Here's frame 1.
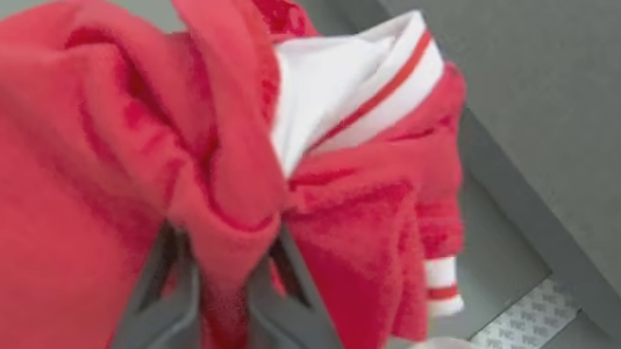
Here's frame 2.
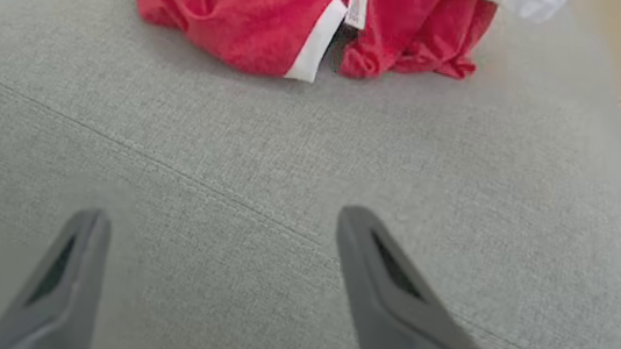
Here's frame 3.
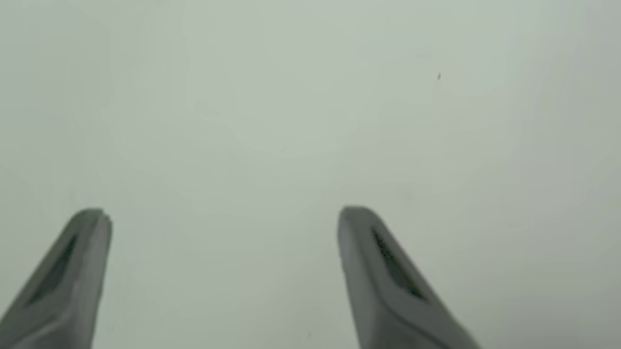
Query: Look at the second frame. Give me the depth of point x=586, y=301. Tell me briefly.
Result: About 34.7cm from the camera.
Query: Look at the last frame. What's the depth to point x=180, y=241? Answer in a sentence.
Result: The camera is 68.4cm from point x=180, y=241.
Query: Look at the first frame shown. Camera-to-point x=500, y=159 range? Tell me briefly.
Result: Roughly 48.0cm.
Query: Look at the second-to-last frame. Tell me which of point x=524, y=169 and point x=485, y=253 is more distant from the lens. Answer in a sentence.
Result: The more distant is point x=524, y=169.
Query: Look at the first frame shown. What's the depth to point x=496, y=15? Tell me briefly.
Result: Close to 42.8cm.
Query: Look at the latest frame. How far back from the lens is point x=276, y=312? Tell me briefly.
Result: 78.9cm.
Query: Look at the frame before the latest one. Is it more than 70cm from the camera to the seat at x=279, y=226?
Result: no
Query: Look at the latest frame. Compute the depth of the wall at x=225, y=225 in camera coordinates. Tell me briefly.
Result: Roughly 69.9cm.
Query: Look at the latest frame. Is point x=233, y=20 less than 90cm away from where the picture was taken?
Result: yes
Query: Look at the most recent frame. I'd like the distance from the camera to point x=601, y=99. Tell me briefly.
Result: Close to 86.0cm.
